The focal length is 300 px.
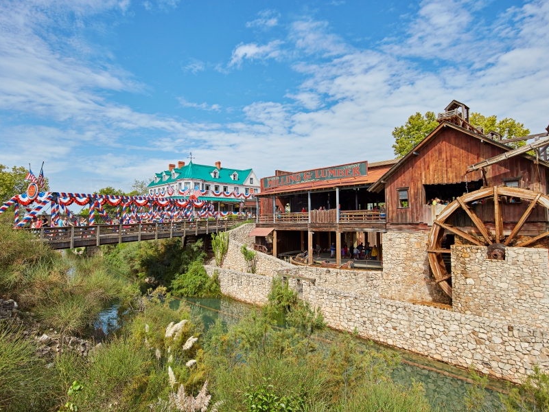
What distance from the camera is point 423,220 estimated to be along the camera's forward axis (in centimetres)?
1386

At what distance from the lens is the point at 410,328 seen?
36.9 ft

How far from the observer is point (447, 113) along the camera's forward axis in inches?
550

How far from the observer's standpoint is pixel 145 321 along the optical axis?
9.00m

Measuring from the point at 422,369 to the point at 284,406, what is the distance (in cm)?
759

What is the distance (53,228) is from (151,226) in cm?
633

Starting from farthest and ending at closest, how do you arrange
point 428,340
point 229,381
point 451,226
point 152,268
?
point 152,268, point 451,226, point 428,340, point 229,381

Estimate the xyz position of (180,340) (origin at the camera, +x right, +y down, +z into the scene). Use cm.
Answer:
(-242, 349, 779)

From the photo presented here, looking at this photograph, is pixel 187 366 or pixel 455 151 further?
pixel 455 151

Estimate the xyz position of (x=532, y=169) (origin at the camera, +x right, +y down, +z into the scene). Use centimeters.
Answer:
(990, -138, 1157)

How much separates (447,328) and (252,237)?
54.4ft

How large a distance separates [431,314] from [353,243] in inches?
505

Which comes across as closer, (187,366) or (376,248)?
(187,366)

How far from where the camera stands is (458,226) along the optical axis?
44.6 ft

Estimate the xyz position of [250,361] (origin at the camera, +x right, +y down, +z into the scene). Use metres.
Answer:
(-0.52, 3.38, 6.55)

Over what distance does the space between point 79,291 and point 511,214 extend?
16.1 m

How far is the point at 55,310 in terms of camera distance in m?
9.10

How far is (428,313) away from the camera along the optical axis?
10868 mm

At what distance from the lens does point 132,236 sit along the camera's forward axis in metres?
18.1

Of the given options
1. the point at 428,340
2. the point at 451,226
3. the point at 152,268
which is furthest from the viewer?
the point at 152,268

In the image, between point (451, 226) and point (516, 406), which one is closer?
point (516, 406)

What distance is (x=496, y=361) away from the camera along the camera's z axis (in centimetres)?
934

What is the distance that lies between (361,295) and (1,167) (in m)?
36.7
